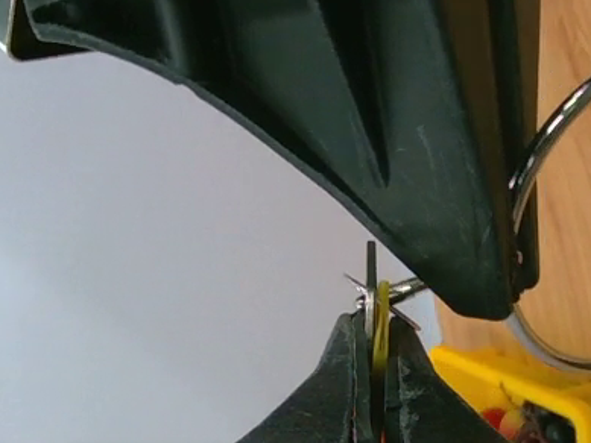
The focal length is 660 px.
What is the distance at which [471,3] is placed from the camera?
104 millimetres

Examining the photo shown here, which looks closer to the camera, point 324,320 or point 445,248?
point 445,248

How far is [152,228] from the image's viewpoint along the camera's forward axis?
2.465ft

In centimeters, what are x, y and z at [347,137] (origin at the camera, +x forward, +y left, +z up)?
(13.1, -1.1, 1.7)

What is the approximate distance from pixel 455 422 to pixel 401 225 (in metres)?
0.056

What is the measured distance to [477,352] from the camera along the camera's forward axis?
61.4cm

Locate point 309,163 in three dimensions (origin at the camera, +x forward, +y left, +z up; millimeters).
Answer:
(137, -3, 12)

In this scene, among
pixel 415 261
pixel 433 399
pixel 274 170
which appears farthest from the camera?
pixel 274 170

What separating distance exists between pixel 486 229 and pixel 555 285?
0.450 meters

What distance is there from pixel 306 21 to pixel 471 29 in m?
0.032

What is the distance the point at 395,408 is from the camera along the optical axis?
8.9 cm

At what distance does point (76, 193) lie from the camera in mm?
745

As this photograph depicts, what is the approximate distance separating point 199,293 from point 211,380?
9.5cm

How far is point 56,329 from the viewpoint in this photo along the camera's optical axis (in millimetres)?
709

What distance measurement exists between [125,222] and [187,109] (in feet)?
0.494

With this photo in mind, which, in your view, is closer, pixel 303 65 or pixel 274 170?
pixel 303 65

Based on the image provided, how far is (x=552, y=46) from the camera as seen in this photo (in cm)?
50.5

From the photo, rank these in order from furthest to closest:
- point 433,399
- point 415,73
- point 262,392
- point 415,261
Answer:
point 262,392 → point 415,261 → point 415,73 → point 433,399

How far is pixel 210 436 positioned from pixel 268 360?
0.329ft

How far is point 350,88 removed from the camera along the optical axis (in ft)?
0.392

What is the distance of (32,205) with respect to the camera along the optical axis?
73.5 cm

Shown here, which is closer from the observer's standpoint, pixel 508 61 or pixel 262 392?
pixel 508 61

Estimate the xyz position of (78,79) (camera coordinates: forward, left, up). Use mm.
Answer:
(777, 238, 157)
